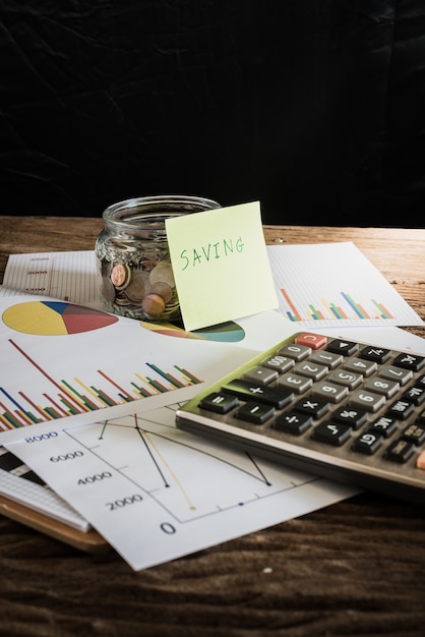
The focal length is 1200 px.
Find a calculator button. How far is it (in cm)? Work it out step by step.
Pixel: (258, 393)
Endpoints: (223, 386), (292, 399)
Span in pixels = √((292 − 223)² + (399 − 386)²) = 70 px
True span ≈ 3.9 cm
Distance = focal length × true span / span in pixels = 1200 × 3.9 / 70 = 66.9 cm
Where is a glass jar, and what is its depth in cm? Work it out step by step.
Pixel: (141, 255)
Endpoints: (129, 316), (154, 196)
Span in pixels = √((154 − 129)² + (316 − 196)²) = 123 px
True span ≈ 8.5 cm
Distance = focal length × true span / span in pixels = 1200 × 8.5 / 123 = 82.9 cm
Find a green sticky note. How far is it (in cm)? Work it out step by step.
Pixel: (221, 265)
Endpoints: (216, 210), (226, 321)
Span in pixels = √((226 − 216)² + (321 − 210)²) = 111 px
True span ≈ 7.9 cm
Distance = focal length × true span / span in pixels = 1200 × 7.9 / 111 = 85.4 cm
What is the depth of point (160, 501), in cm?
61.6
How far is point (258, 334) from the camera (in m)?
0.82
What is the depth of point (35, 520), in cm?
60.9
